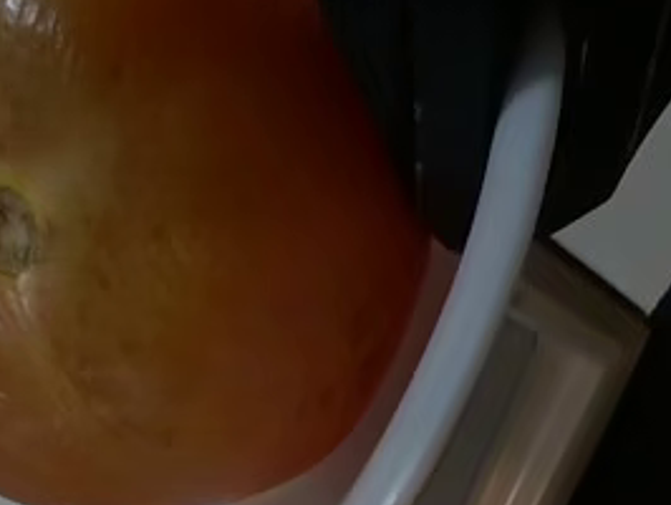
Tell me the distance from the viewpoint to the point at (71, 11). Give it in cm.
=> 9.7 centimetres, roughly.
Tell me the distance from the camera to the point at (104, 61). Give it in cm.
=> 9.6 centimetres from the camera.
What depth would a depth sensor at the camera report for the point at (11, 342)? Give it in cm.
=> It's roughly 10.1 centimetres from the lens.
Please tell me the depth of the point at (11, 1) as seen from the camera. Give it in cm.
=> Depth: 9.8 centimetres.
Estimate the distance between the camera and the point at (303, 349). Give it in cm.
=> 10.0 centimetres from the camera.
